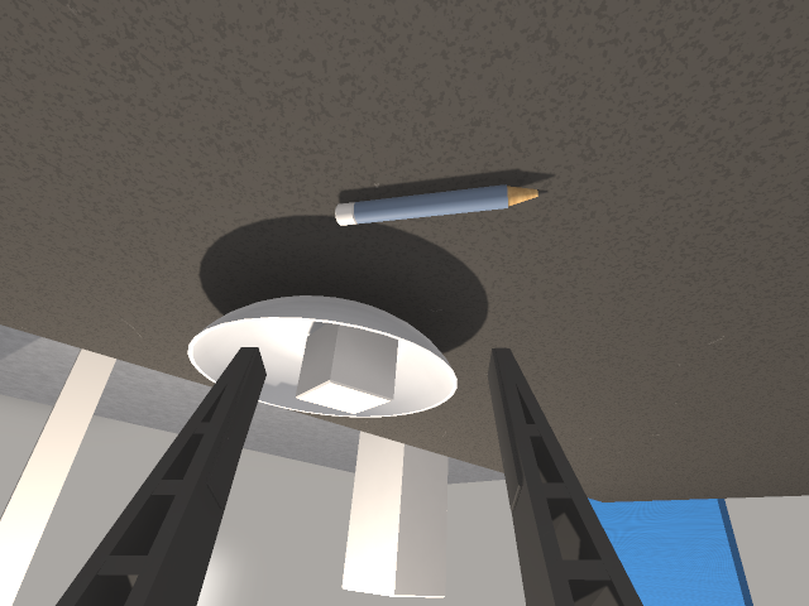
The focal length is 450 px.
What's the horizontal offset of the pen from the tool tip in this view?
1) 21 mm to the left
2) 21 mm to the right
2)
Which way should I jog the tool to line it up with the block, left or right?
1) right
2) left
2)
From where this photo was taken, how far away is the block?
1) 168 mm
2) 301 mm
2)
